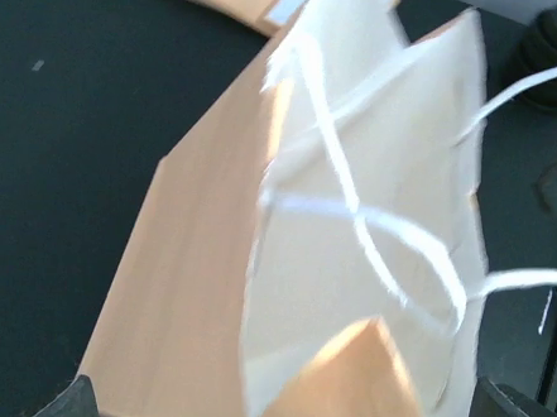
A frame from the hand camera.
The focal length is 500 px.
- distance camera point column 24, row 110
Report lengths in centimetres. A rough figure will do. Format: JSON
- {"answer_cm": 51}
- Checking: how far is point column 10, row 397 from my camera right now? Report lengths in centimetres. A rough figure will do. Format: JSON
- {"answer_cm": 38}
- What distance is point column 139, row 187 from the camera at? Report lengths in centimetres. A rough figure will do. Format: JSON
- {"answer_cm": 47}
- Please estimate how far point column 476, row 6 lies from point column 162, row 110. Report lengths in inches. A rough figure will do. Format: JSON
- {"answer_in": 17}
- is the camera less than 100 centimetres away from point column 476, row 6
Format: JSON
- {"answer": true}
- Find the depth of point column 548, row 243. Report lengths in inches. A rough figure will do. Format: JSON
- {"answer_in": 18}
